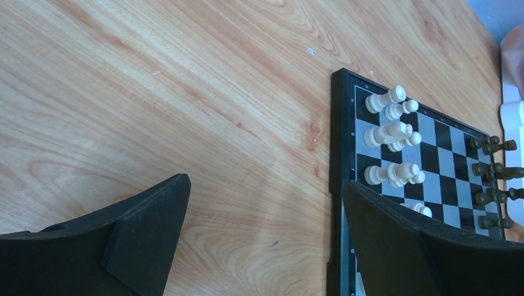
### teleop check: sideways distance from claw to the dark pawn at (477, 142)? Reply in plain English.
About 10.3 inches to the right.

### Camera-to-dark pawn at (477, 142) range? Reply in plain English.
Approximately 12.9 inches.

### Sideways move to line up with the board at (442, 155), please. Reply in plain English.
I'd say 7.6 inches to the right.

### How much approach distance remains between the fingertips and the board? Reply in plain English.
The board: 4.2 inches.

